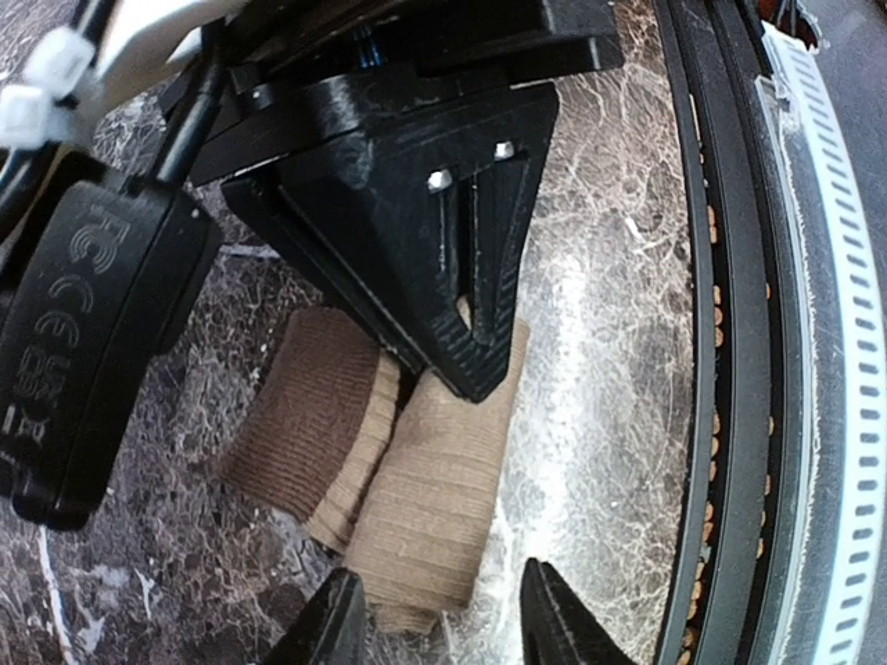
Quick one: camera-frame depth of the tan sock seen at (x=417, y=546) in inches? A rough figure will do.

~4 inches

